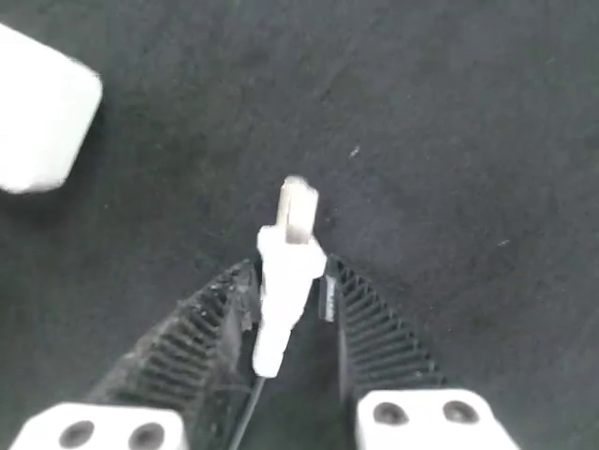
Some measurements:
By my estimate, the white outlet socket at [42, 112] is 89 mm from the camera.
The additional distance from the camera to the surface at [575, 297], beyond the white two-prong plug at [283, 282], is 39 mm.
Depth-wise, of the surface at [308, 237] and the surface at [158, 393], the nearer is the surface at [158, 393].
The estimated depth of the surface at [177, 251] from the camera is 119 mm.
The surface at [389, 105] sits 124 mm from the camera.
